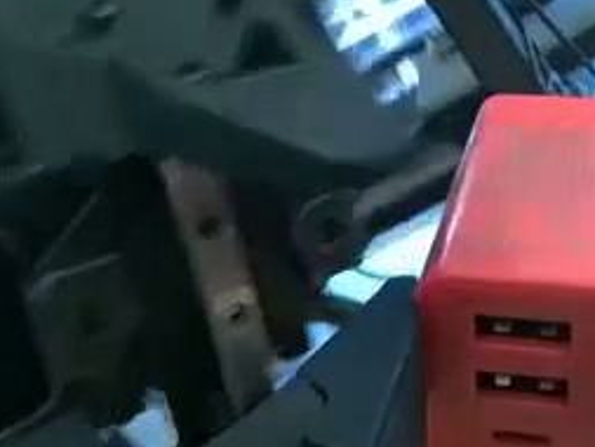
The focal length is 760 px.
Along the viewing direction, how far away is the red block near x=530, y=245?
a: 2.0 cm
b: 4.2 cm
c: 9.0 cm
c
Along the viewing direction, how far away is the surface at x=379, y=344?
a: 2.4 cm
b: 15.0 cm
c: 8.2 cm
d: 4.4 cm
c
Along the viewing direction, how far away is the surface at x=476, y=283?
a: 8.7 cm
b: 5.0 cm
a
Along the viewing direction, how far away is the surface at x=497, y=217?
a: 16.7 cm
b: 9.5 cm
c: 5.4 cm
b
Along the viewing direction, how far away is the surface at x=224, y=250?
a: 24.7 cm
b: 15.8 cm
b
